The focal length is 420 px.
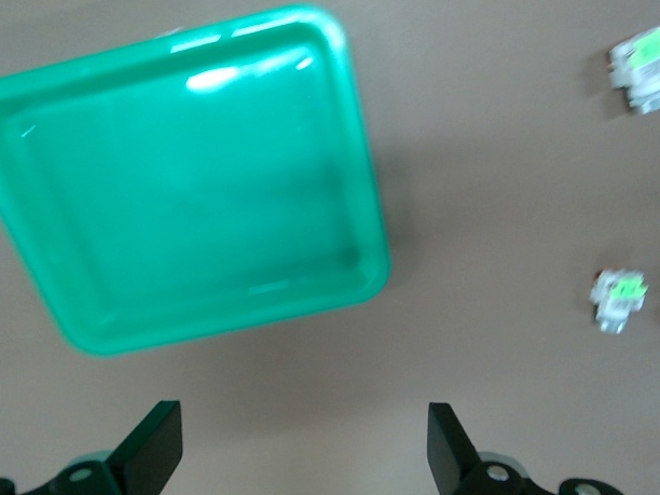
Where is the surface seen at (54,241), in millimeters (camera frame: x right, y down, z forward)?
(-266, -6, 402)

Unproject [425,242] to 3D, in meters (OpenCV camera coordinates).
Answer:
(0.098, -0.005, 0.428)

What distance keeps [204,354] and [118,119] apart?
10.22 inches

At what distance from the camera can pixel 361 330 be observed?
0.465m

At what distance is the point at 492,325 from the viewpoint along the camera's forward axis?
466mm

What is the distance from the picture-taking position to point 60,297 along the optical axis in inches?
15.90

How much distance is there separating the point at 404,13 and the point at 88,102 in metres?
0.287

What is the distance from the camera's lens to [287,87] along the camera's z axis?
371 mm

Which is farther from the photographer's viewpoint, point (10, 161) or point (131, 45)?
point (10, 161)

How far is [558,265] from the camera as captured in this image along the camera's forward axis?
44.1cm

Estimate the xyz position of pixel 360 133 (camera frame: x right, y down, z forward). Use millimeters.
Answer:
(27, -99, 366)

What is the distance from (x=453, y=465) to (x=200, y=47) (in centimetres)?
35.0

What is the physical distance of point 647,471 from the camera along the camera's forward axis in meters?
0.552

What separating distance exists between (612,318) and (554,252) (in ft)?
0.339

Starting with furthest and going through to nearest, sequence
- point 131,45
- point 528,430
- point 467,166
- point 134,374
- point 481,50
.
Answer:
point 528,430
point 134,374
point 467,166
point 481,50
point 131,45

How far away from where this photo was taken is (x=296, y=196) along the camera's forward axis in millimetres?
404

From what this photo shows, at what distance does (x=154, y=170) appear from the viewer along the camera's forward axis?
0.394 metres

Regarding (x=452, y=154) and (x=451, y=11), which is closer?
(x=451, y=11)

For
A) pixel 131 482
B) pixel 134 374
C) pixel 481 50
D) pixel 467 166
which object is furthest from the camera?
pixel 134 374

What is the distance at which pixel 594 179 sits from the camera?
409 millimetres

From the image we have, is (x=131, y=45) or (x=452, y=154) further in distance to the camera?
(x=452, y=154)

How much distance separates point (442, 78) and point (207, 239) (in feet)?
0.883

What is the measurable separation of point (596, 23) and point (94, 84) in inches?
17.16
